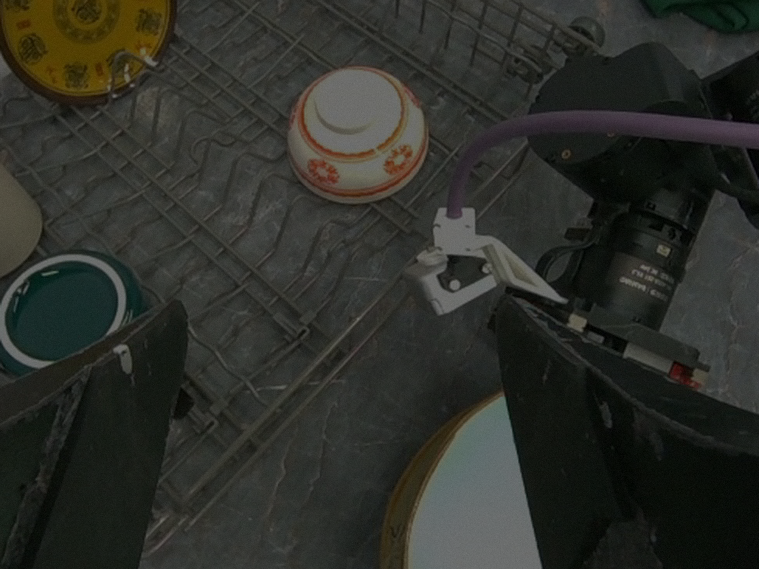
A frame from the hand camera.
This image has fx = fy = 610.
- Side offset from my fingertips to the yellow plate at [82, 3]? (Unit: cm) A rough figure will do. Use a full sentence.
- For the fingers to line up with the yellow plate at [82, 3], the hand should shift 21 centimetres left.
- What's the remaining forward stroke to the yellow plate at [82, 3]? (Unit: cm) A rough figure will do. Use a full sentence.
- Along where the gripper points, the separation between its tips and the yellow plate at [82, 3] is 37 centimetres.
